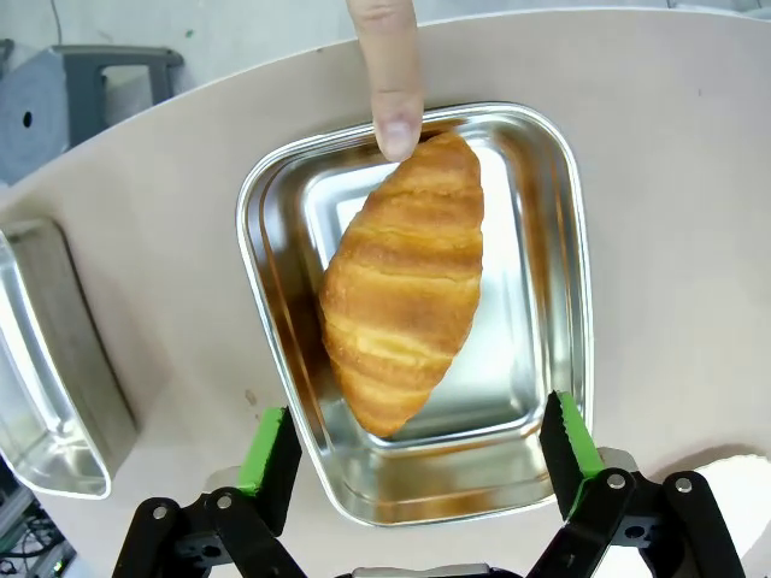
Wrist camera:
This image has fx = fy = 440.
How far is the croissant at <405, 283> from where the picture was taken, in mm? 173 mm
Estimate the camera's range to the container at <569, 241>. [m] 0.162 m
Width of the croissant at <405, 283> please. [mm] 64 mm
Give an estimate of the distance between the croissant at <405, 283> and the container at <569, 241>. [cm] 6.8 cm
